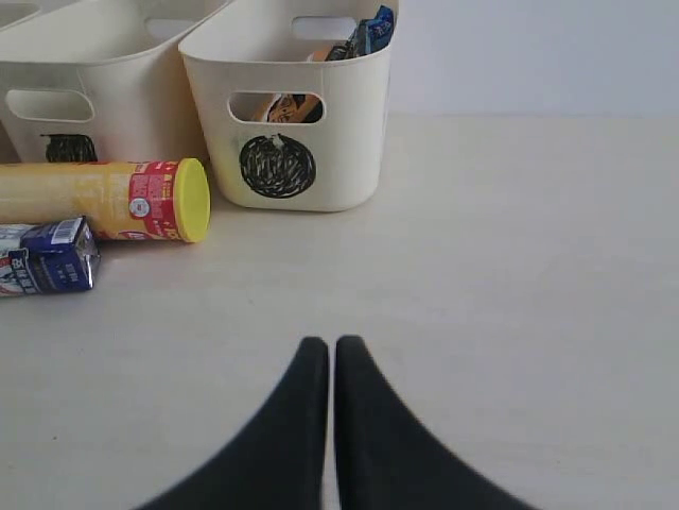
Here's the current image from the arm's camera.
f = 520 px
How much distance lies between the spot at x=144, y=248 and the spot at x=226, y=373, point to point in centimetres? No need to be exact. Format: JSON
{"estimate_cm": 17}
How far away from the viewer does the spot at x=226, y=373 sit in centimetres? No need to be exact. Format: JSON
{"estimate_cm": 34}
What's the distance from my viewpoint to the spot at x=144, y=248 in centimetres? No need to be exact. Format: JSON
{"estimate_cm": 45}
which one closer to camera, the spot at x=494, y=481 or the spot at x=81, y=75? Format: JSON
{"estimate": "spot at x=494, y=481"}
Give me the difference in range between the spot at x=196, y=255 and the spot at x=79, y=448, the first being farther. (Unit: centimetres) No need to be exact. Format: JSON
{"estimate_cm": 14}
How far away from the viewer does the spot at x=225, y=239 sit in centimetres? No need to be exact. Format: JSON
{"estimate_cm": 46}
